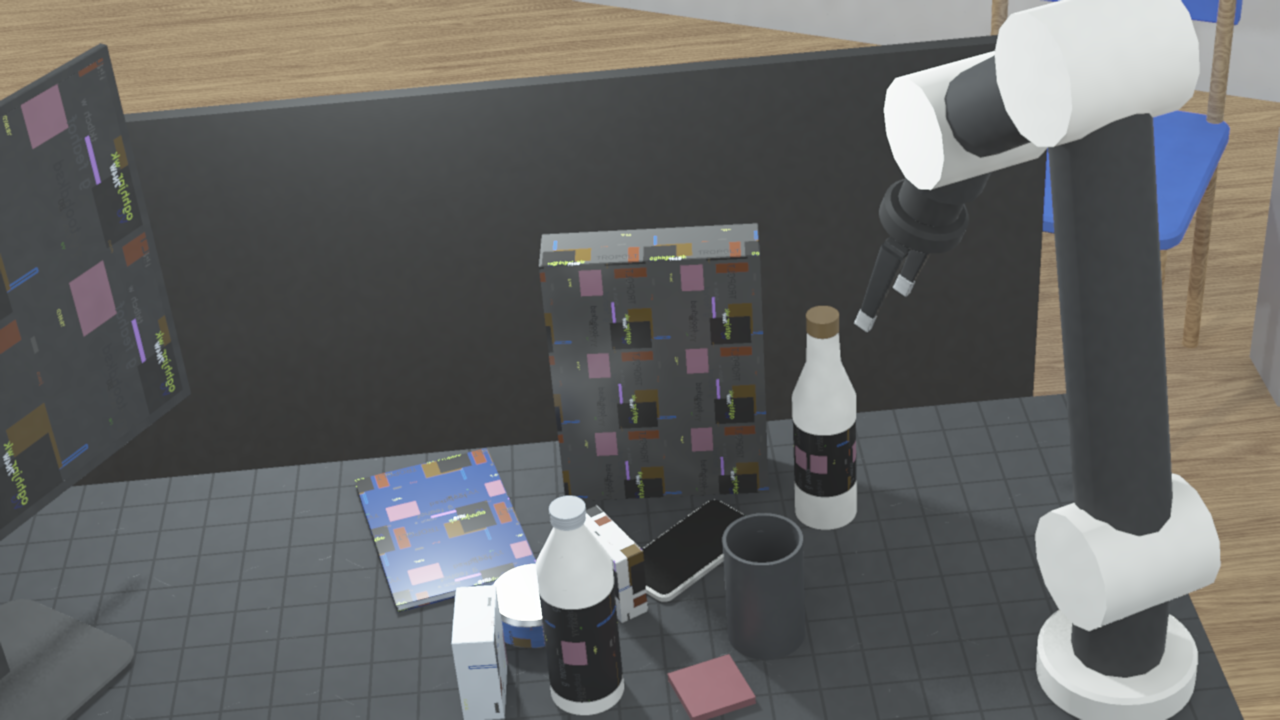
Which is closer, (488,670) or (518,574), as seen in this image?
(488,670)

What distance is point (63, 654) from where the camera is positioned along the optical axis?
1.855 m

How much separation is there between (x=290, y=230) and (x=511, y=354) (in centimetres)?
30.5

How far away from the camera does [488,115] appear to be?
220.8cm

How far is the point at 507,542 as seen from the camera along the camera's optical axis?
194.6cm

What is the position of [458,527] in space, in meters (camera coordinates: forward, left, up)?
(1.970, 0.179, -0.165)

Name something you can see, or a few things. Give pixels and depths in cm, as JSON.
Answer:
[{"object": "book", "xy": [443, 528], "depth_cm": 197.0}, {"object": "box", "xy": [657, 361], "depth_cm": 190.6}]

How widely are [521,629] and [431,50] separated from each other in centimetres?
322.0

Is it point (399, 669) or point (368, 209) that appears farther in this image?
point (368, 209)

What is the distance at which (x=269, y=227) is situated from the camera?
227.0 cm

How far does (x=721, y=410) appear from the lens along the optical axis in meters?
1.939

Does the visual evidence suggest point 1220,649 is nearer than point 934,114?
No

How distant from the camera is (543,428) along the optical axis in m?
2.457

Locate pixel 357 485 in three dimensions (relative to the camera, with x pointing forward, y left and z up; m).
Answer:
(2.036, 0.287, -0.128)

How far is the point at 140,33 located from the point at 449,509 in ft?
11.074

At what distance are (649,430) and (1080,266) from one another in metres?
0.546

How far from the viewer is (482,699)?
174.8 centimetres

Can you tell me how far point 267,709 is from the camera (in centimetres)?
179.2
